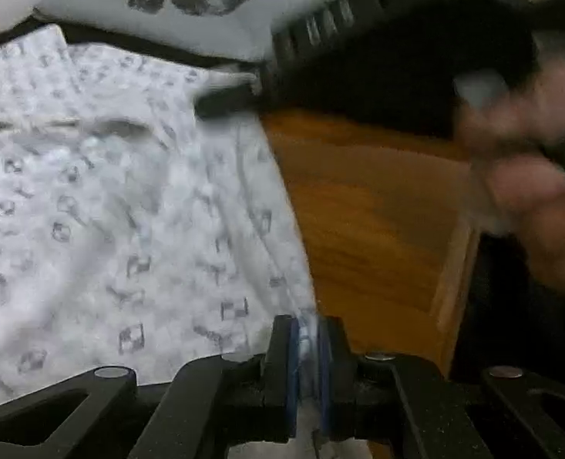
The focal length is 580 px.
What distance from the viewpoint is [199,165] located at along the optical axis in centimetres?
26.4

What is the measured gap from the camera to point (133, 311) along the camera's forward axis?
0.201m

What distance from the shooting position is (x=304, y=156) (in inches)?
12.76

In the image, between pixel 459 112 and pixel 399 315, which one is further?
pixel 399 315

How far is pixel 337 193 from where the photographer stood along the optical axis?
294mm

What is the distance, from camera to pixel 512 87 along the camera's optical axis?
18.6 cm

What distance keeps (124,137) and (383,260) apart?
0.147 meters

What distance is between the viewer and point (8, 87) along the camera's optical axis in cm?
35.4

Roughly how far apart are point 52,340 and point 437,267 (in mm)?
163

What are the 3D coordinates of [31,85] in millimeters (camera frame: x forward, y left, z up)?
(356, 171, 94)

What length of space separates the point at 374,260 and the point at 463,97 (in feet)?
0.288

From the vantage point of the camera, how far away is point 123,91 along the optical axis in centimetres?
35.9

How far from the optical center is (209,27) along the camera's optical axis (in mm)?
425

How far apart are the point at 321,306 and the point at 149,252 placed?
0.233 ft

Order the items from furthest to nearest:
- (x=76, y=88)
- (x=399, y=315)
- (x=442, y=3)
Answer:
(x=76, y=88) → (x=399, y=315) → (x=442, y=3)

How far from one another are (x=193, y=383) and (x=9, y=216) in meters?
0.189

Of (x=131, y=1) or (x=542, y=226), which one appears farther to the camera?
(x=131, y=1)

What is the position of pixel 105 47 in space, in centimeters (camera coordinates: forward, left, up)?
(40.5, 13.5, 13.5)

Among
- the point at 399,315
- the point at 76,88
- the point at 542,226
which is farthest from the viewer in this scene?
the point at 76,88

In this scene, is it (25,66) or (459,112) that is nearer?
(459,112)

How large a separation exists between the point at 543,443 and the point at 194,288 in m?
0.157

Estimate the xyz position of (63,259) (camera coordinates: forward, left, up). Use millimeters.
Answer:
(218, 87, -13)

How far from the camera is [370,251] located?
0.846ft
